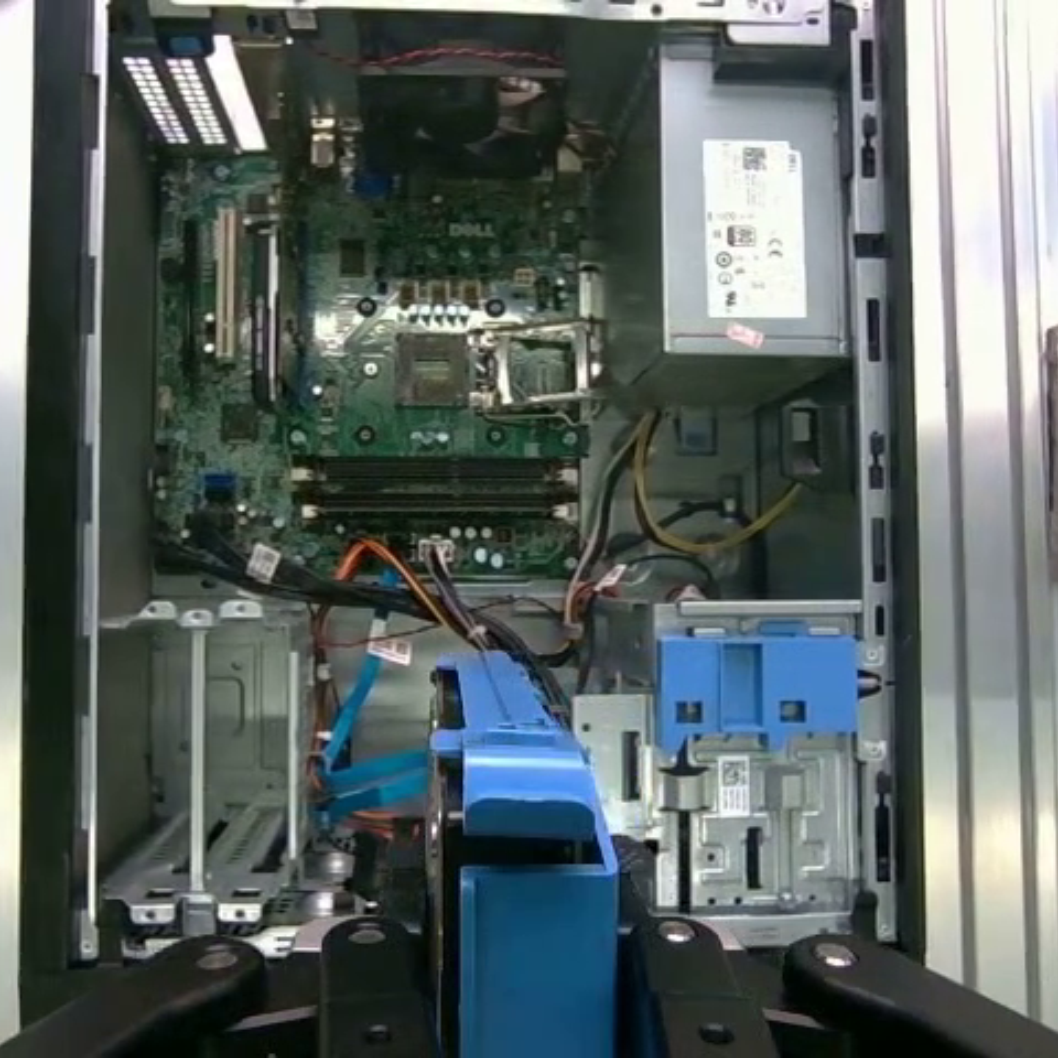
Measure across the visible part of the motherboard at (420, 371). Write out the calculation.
Physical span ≈ 24.3 cm
Edges: (160, 356), (583, 381)
Apparent span = √((583 - 160)² + (381 - 356)²) = 424 px
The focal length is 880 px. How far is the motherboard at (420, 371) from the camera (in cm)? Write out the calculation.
Distance = focal length × physical span / apparent span = 880 × 24.3 / 424 = 50.4 cm
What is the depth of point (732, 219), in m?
0.372
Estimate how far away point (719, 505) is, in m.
0.517
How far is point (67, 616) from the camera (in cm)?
33.9
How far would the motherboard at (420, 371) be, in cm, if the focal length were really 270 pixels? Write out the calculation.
Distance = focal length × physical span / apparent span = 270 × 24.3 / 424 = 15.5 cm
